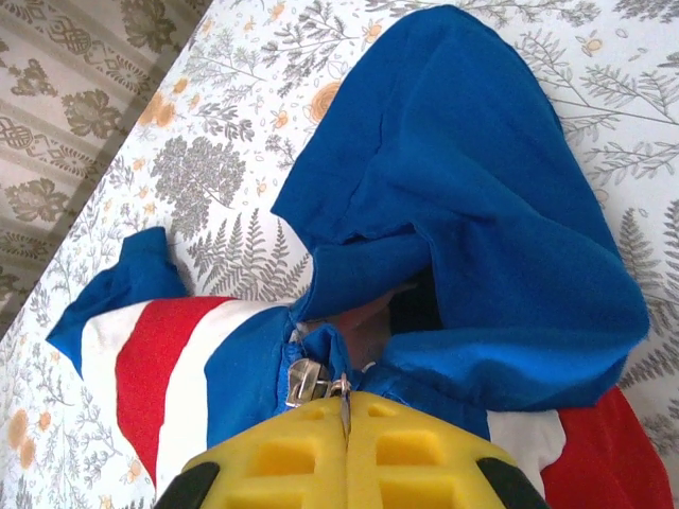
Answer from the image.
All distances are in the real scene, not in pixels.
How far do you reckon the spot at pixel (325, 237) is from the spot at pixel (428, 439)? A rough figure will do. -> About 9 inches.
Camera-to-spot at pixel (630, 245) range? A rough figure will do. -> About 8 inches.
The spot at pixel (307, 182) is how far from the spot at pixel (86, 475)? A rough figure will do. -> About 14 inches.
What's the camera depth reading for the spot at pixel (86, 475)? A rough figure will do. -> About 15 inches.
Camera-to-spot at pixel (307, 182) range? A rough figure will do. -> About 12 inches.
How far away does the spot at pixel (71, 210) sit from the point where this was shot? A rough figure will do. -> About 24 inches.
